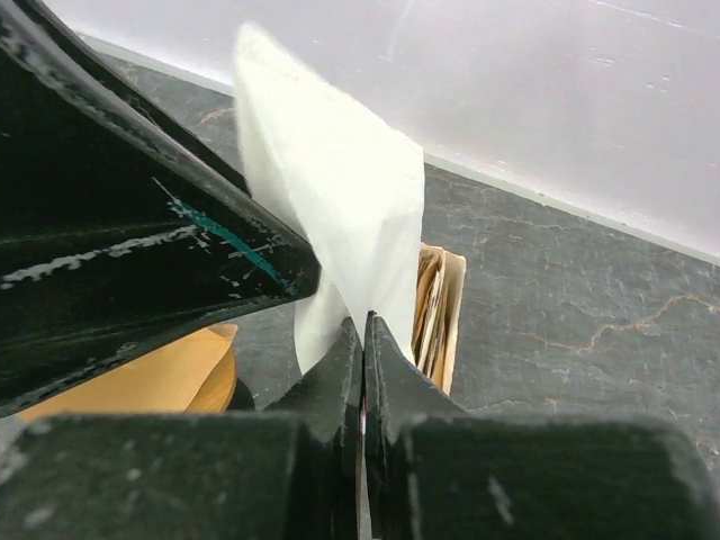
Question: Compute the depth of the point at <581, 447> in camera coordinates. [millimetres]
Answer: 32

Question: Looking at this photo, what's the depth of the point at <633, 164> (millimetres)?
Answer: 539

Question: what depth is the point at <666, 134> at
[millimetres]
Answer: 495

